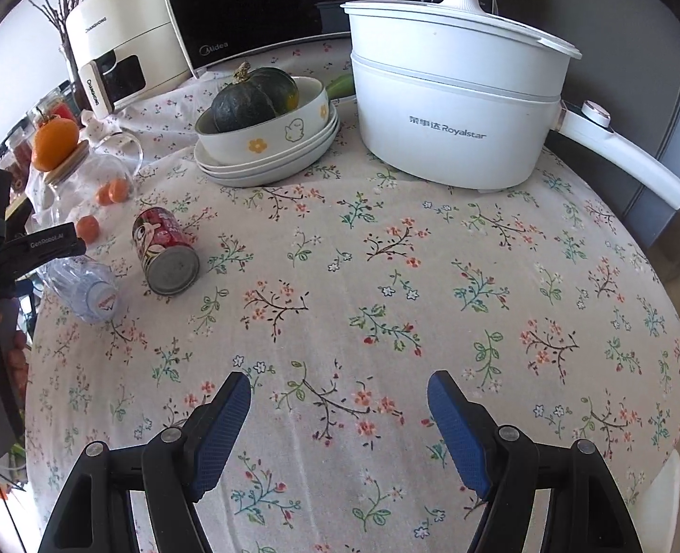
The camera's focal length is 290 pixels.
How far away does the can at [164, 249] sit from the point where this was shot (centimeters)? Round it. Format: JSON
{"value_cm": 20}
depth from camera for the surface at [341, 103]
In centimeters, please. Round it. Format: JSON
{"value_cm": 38}
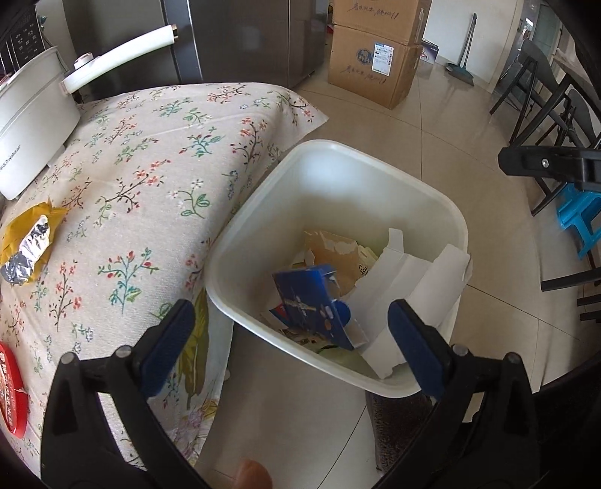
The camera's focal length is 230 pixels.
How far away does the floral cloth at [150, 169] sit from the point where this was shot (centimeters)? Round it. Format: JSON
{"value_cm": 17}
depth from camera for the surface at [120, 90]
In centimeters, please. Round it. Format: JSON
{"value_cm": 43}
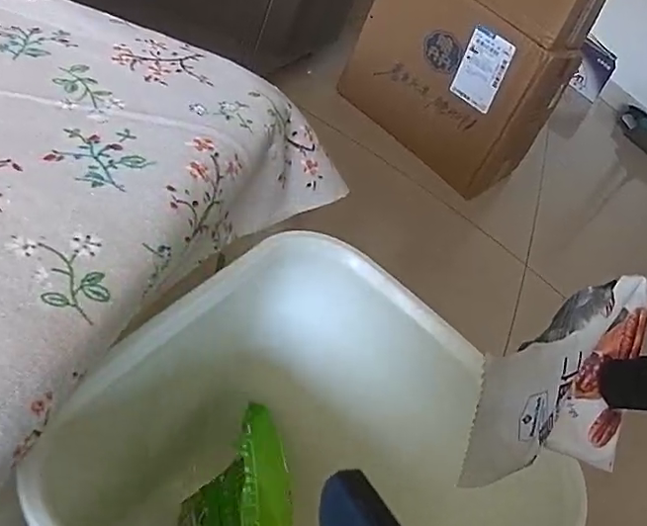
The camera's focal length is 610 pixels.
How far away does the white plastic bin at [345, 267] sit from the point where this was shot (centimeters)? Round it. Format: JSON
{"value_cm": 33}
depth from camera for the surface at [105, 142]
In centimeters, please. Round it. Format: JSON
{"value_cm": 23}
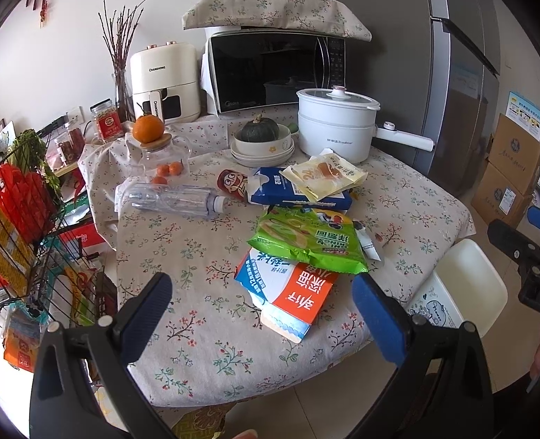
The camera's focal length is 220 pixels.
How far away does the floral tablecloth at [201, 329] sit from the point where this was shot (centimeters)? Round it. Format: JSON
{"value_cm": 25}
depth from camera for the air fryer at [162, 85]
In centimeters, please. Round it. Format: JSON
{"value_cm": 51}
